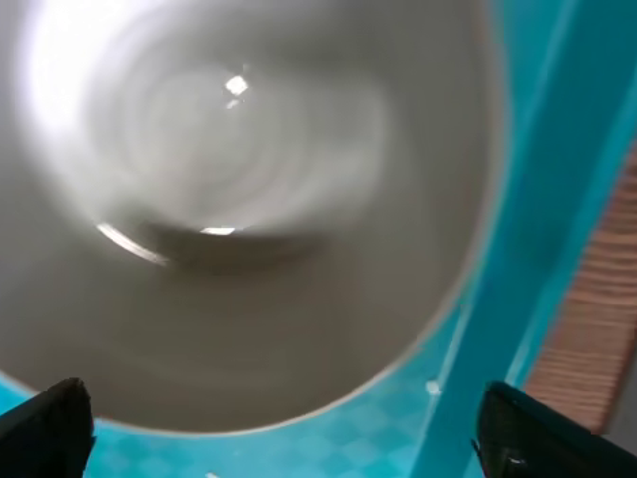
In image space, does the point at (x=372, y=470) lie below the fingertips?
yes

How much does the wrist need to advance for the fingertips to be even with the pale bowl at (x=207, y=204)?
0.047 metres

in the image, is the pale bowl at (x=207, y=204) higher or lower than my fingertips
higher

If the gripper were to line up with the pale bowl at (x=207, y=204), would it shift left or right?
left

